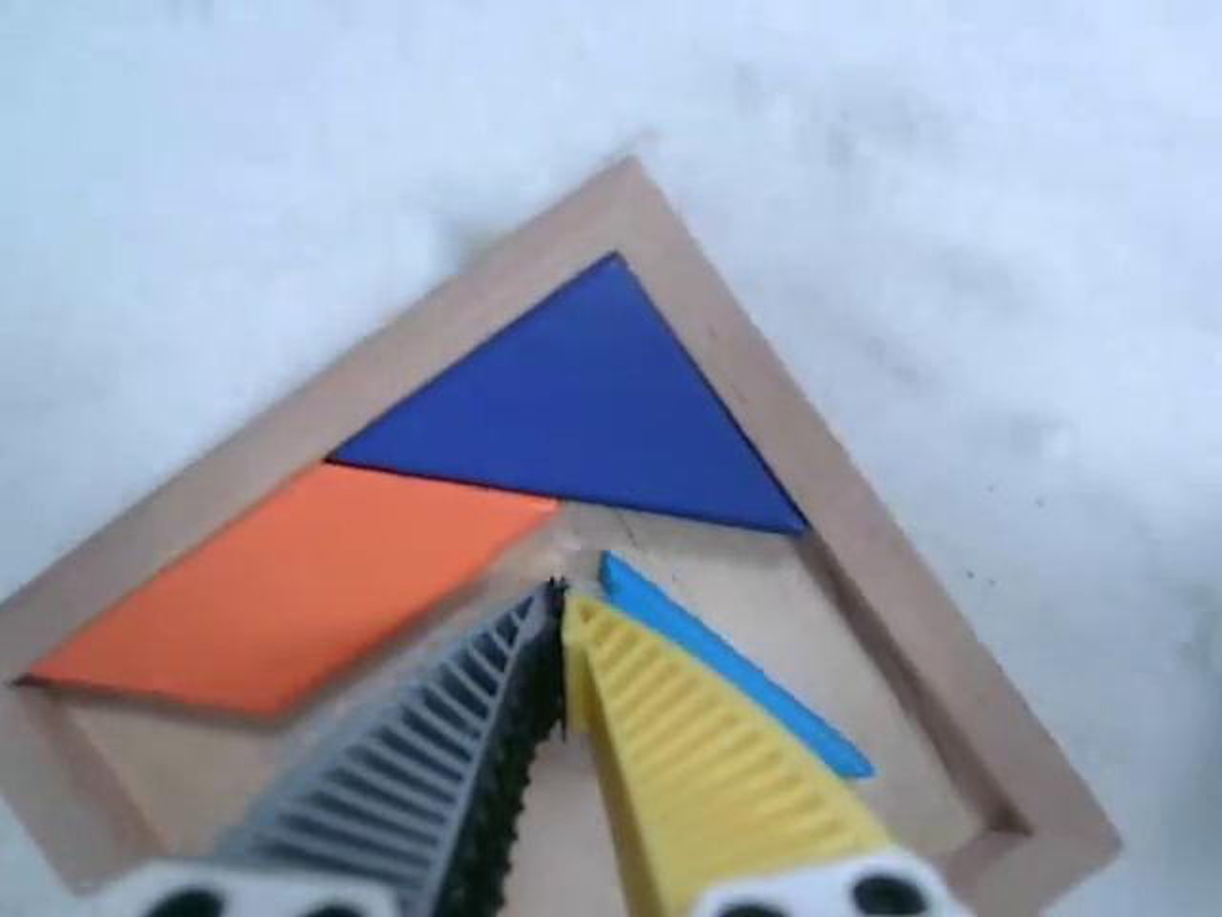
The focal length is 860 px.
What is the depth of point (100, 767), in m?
0.127
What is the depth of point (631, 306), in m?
0.123
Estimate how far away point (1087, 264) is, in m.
0.133
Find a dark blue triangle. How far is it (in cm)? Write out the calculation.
Position in the image: (587, 405)
Opposite edges: (568, 497), (605, 259)
Span in the image = √((605 − 568)² + (497 − 259)²) = 241 px
Physical span ≈ 3.5 cm
Distance = focal length × physical span / span in the image = 860 × 3.5 / 241 = 12.5 cm
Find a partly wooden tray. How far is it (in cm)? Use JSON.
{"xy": [117, 782], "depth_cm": 12.7}
